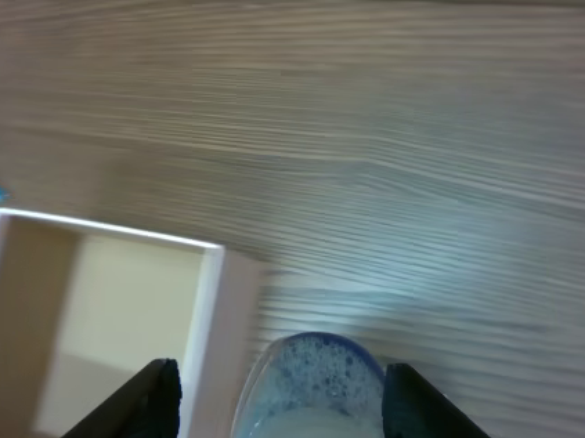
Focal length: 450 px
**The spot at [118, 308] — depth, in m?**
0.397 meters

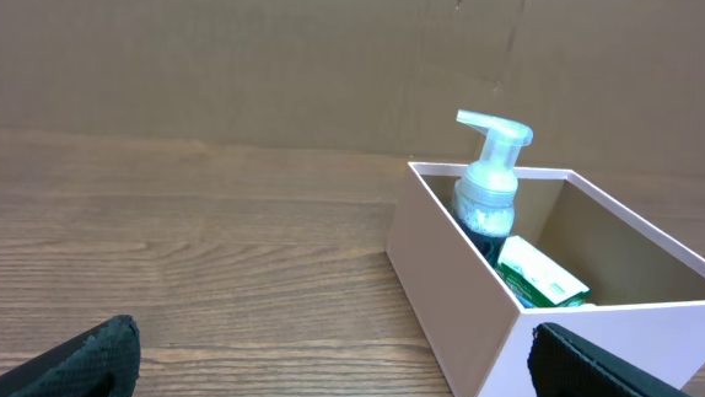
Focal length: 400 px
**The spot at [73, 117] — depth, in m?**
0.529 meters

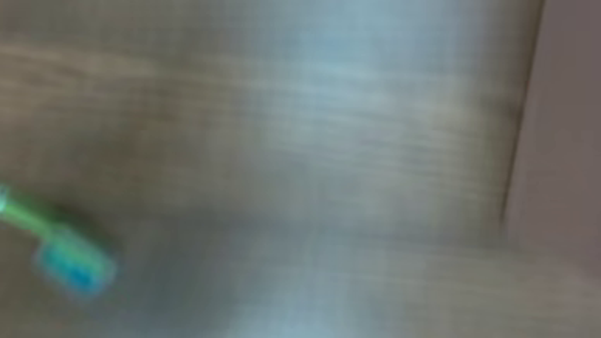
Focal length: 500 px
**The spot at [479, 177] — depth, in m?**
0.256 meters

